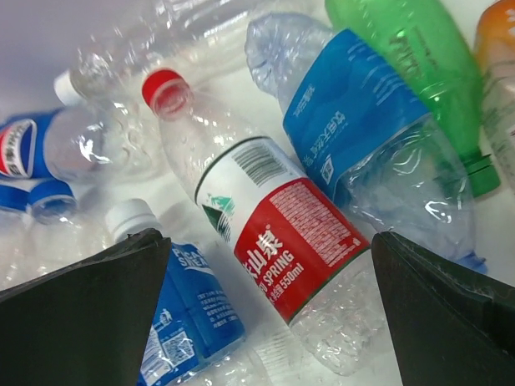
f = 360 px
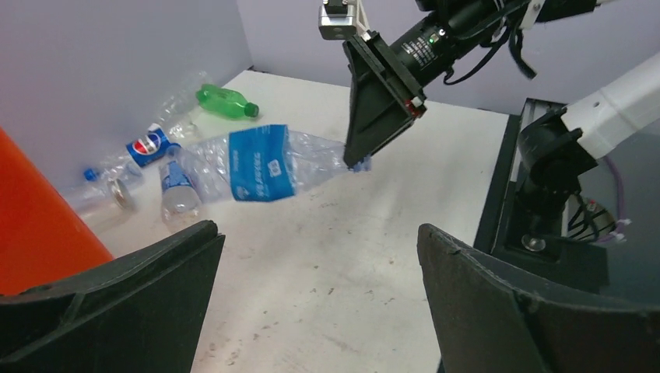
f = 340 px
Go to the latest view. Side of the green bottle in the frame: left.
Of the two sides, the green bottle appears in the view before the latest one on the right.
